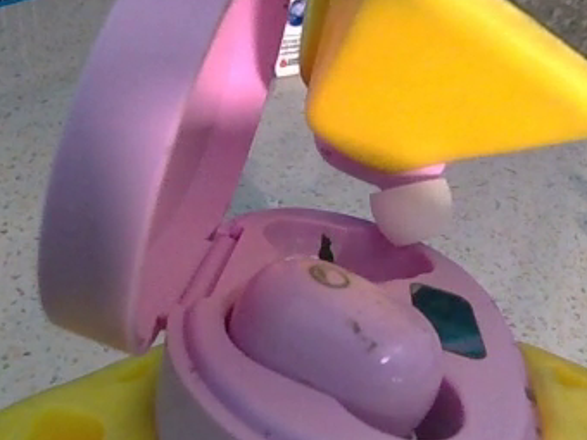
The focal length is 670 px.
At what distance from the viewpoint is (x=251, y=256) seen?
0.082m

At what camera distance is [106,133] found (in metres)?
0.047

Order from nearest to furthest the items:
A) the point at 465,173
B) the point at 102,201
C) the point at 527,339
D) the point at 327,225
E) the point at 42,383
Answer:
1. the point at 102,201
2. the point at 327,225
3. the point at 42,383
4. the point at 527,339
5. the point at 465,173

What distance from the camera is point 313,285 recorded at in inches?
2.53

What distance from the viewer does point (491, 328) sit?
3.10 inches

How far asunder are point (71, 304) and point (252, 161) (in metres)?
0.346

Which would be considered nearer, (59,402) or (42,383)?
(59,402)

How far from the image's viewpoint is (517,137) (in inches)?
2.90

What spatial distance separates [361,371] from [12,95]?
0.443m

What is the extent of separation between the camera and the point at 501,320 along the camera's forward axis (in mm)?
81

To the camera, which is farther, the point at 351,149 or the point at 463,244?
the point at 463,244

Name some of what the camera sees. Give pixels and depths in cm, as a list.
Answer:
- free socket (449, 320): 7.9 cm

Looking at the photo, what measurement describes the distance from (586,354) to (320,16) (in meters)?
0.247

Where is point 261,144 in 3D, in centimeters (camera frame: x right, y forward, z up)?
(-2.0, 42.1, 4.8)

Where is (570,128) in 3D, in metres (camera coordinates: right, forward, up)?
(0.029, 0.069, 0.010)

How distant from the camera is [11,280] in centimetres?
30.7

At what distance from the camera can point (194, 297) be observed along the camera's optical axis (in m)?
0.071

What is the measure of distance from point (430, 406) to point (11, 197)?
334 mm
